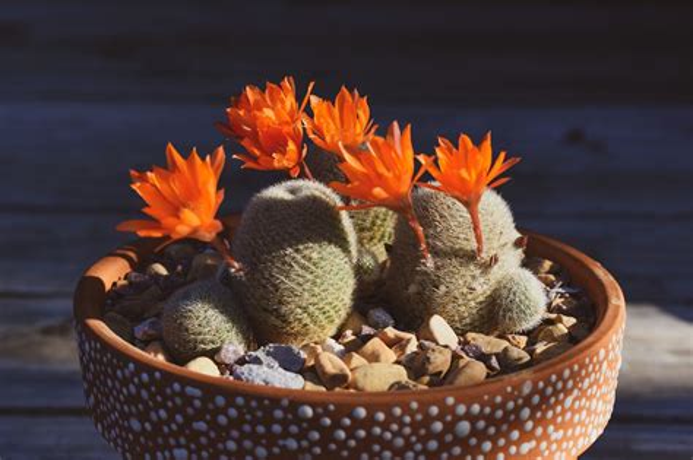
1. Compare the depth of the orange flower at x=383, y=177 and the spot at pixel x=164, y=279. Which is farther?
spot at pixel x=164, y=279
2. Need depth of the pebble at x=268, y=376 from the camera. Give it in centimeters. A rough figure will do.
57
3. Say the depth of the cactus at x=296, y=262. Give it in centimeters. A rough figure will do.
59
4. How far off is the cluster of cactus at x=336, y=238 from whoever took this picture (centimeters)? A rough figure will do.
60
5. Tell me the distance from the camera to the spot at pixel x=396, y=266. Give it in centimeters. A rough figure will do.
62
